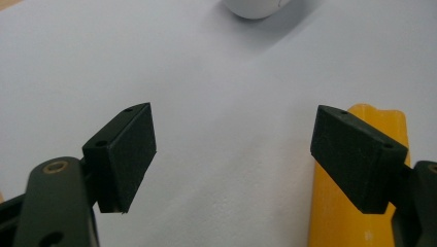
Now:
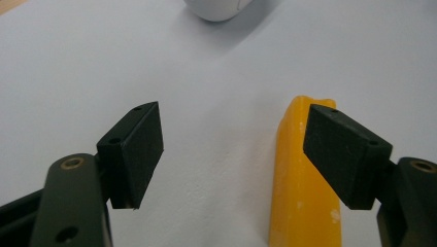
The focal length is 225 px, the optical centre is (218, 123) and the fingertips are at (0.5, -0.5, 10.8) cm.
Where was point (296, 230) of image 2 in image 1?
out of view
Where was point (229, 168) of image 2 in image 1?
[261, 180]
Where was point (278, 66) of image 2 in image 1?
[319, 71]
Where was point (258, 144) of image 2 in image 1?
[294, 156]
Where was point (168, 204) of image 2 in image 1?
[191, 215]
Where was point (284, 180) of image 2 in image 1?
[337, 201]
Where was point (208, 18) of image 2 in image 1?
[244, 14]
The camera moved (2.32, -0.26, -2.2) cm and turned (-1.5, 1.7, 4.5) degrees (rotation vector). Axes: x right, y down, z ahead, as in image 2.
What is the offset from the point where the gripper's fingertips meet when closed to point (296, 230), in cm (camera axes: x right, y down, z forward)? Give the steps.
In image 1: out of view, so can't triangulate
Depth ≈ 13.0 cm
Right of the camera = (x − centre x) × depth / focal length = (296 − 218) × 13.0 / 225 = 4.5 cm
Down from the camera = (y − centre y) × depth / focal length = (230 − 123) × 13.0 / 225 = 6.2 cm
Offset = (right, down, depth) − fingertips = (4.5, 6.2, 13.0) − (0.5, -0.5, 10.8) = (4.0, 6.7, 2.2) cm
Would closing now pinch that exact spot? no
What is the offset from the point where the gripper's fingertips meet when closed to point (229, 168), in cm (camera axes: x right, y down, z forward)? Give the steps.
In image 1: (261, 180)
Lens distortion: small
Corrected for the turn = (261, 180) rotated by (1.5, -1.7, -4.5) degrees = (258, 170)
Disparity in x = 258 − 229 = 29 px
Pixels from centre = 258 − 218 = 40 px
Depth = (focal length × move right − pixels from centre × move ahead) / disparity = (225 × 2.32 − 40 × (-2.2)) / 29 = (522 − (-88)) / 29 = 610 / 29 = 21.0 cm
Right of the camera = (x − centre x) × depth / focal length = (229 − 218) × 21.0 / 225 = 1.0 cm
Down from the camera = (y − centre y) × depth / focal length = (168 − 123) × 21.0 / 225 = 4.2 cm
Offset = (right, down, depth) − fingertips = (1.0, 4.2, 21.0) − (0.5, -0.5, 10.8) = (0.5, 4.7, 10.2) cm
Would closing now pinch that exact spot? no
